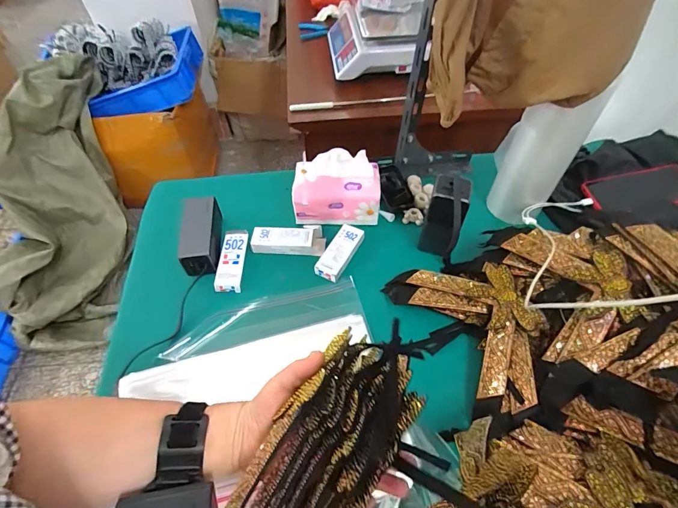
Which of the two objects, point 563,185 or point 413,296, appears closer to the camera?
point 413,296

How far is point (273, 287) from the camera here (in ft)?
1.852

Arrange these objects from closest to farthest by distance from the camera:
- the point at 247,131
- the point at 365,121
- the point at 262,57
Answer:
the point at 365,121 → the point at 262,57 → the point at 247,131

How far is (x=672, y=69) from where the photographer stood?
639 mm

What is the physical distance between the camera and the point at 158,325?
573 millimetres

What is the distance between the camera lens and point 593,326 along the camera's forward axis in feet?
1.430

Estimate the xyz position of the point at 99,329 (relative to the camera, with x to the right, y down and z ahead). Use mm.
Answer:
(-880, 279, 1343)

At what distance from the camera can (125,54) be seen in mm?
1399

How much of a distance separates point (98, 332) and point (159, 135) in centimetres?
78.0

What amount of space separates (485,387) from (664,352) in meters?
0.188

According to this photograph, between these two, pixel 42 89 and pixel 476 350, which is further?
pixel 42 89

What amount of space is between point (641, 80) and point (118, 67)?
1.674 meters

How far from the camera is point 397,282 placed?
550mm

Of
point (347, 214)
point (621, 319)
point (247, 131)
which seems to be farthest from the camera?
point (247, 131)

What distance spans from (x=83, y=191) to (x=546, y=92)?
157.5 centimetres

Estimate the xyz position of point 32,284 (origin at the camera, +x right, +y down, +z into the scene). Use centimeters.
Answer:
(-103.8, 10.5, 123.8)

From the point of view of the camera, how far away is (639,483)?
0.366 meters

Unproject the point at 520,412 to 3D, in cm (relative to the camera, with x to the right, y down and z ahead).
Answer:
(21.3, 18.6, 42.9)

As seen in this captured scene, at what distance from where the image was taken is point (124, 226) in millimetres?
1445

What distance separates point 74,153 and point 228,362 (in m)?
1.336

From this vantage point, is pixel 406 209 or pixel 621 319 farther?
pixel 406 209

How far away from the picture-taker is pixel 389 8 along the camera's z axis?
0.950 meters

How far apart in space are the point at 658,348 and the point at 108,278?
155.4 cm
